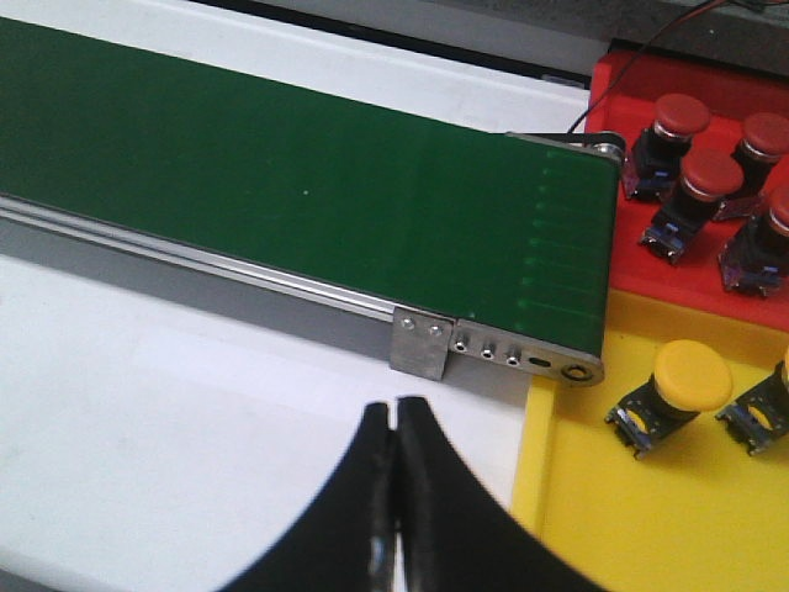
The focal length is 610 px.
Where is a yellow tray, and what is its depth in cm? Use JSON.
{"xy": [692, 517], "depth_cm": 33.5}
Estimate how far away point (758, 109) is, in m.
0.512
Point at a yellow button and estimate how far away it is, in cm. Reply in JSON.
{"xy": [692, 375], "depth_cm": 29.9}
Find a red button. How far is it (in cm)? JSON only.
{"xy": [683, 116], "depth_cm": 41.1}
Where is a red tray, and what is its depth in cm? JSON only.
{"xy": [735, 95], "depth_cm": 51.0}
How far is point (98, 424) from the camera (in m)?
0.352
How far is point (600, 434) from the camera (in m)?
0.360
